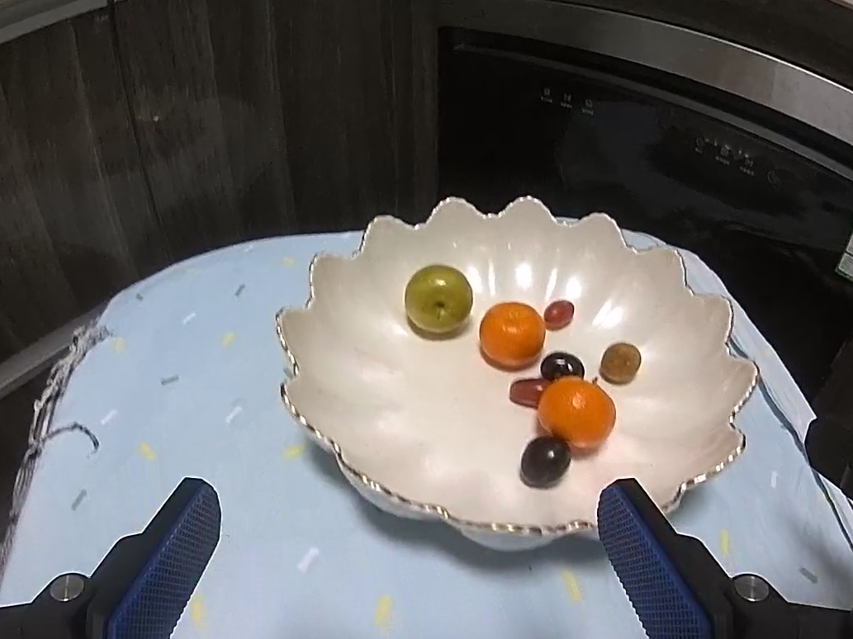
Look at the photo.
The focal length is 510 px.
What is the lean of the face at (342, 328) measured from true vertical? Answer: 39 deg
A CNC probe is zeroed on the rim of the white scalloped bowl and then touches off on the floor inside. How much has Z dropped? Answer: 6.2 cm
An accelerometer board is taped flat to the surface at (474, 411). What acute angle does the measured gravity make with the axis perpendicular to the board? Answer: 1 deg
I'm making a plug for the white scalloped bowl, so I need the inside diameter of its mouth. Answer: 27.2 cm
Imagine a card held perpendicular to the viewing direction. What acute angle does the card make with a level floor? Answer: 50 deg
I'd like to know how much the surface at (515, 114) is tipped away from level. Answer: 89 deg
